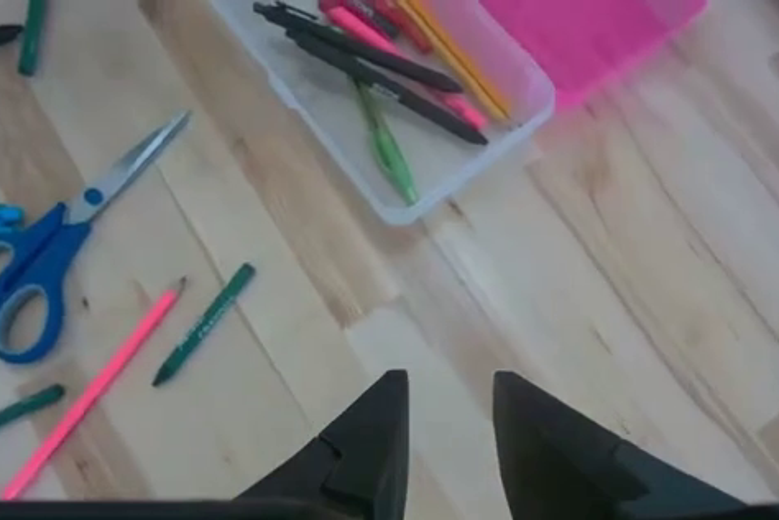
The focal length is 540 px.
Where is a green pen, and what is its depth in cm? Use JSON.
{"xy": [222, 303], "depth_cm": 31.9}
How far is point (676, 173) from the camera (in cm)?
35.3
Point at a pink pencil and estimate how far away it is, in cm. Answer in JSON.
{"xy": [22, 482], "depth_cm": 29.0}
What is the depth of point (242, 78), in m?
0.355
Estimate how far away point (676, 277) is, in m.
0.338
